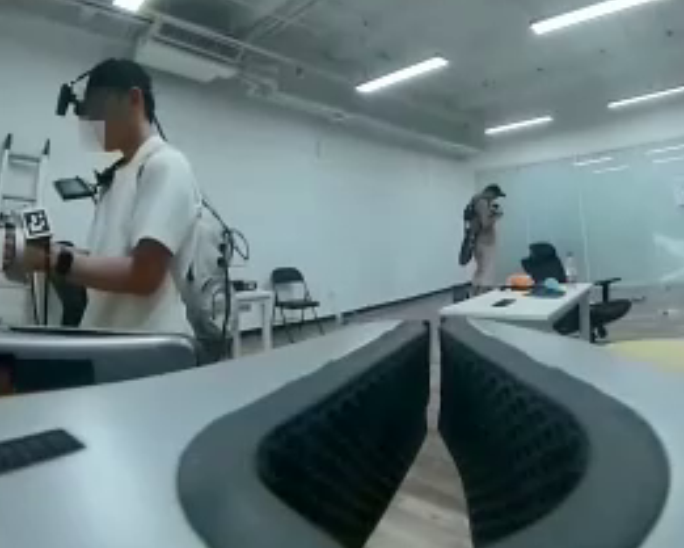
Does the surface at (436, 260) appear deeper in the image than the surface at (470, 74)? Yes
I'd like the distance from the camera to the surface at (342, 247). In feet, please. 19.1 ft
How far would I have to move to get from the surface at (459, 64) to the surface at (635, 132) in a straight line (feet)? 10.8 ft
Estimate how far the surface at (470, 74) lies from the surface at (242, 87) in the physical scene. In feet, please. 11.6 ft
